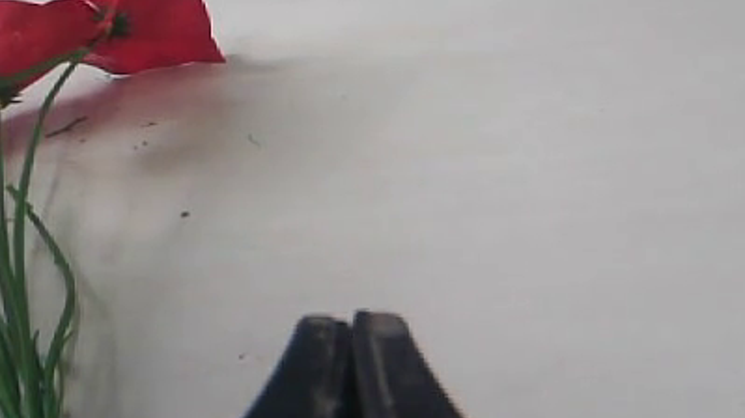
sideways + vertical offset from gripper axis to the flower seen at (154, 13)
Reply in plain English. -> Move the gripper 101 millimetres left and 38 millimetres down.
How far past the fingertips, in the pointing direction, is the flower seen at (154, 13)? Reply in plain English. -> Still 379 millimetres.
